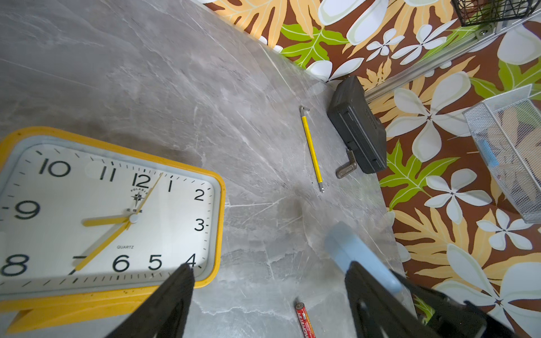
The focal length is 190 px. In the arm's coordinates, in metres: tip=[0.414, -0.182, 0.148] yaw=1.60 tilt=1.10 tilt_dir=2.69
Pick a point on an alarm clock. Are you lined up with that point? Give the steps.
Alarm clock: pixel (116, 210)
Spot straight below the gripper: (175, 269)
Gap right in the image ~ -0.062 m
Gap up in the image ~ 0.039 m
Image right, in the arm's axes = (cos(yaw), sin(yaw)) = (cos(1.60), sin(1.60)) = (-0.029, 1.000)
Image up, in the arm's axes = (-sin(yaw), cos(yaw)) = (-1.000, -0.029)
Move = gap right * image right + gap up * image up = -0.062 * (-0.029, 1.000) + 0.039 * (-1.000, -0.029) = (-0.037, -0.063) m
Target = tip + move = (0.414, -0.182) + (-0.037, -0.063) = (0.377, -0.245) m
Length of the move = sqrt((-0.037)**2 + (-0.063)**2) = 0.073 m
Lined up (within 0.02 m)? 0.073 >= 0.02, so no
